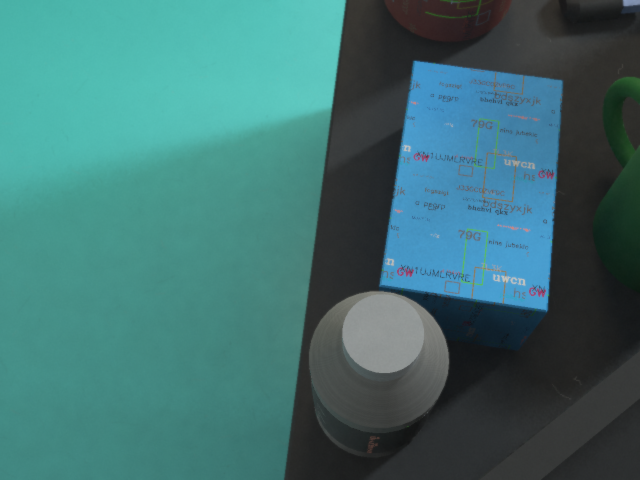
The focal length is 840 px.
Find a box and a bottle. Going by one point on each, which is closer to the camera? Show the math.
Box: at (475, 202), depth ~ 38.3 cm
Bottle: at (376, 372), depth ~ 30.1 cm
Depths: 30.1 < 38.3
Closer: bottle
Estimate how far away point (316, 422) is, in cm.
41.0
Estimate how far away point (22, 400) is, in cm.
112.4
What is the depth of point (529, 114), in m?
0.400
